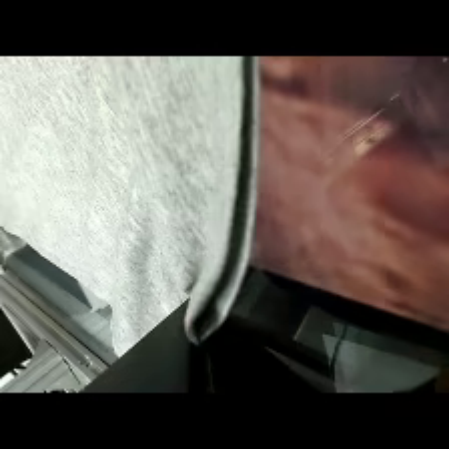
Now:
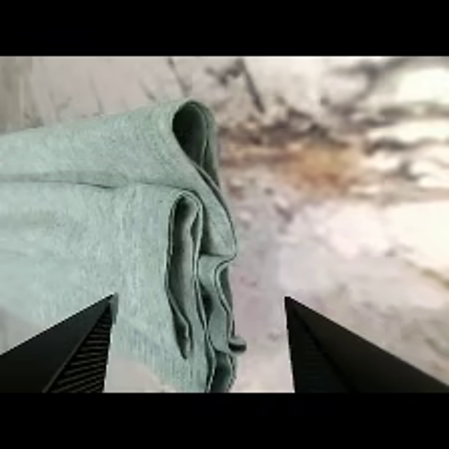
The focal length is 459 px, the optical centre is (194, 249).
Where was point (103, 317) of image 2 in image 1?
on the gripper
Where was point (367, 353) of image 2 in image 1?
on the gripper
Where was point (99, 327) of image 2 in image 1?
on the gripper
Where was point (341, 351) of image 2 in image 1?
on the gripper
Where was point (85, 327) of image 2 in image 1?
on the gripper
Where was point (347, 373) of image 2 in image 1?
on the gripper
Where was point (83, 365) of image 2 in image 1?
on the gripper
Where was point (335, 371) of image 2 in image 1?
on the gripper
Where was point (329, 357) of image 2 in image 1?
on the gripper
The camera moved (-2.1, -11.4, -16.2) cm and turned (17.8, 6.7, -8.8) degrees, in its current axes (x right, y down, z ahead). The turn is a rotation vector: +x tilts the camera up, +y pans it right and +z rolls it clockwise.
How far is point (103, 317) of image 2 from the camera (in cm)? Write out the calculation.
Same point in image 1: it moves with the camera, so can't triangulate
Depth by eye ≈ 18.5 cm
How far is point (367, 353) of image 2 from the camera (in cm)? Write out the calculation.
Same point in image 1: it moves with the camera, so can't triangulate
Depth by eye ≈ 14.5 cm
